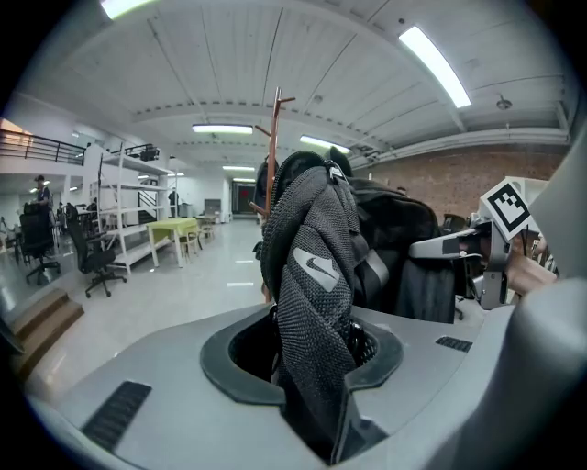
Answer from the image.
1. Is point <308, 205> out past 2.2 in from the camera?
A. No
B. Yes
B
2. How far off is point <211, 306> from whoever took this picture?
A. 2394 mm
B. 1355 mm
B
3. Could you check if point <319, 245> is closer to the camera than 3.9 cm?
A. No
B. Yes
A
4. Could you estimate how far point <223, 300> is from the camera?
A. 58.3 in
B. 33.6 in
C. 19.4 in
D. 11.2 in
A
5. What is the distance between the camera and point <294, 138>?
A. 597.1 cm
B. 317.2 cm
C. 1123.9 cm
B
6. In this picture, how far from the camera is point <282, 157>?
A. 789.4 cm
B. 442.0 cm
B
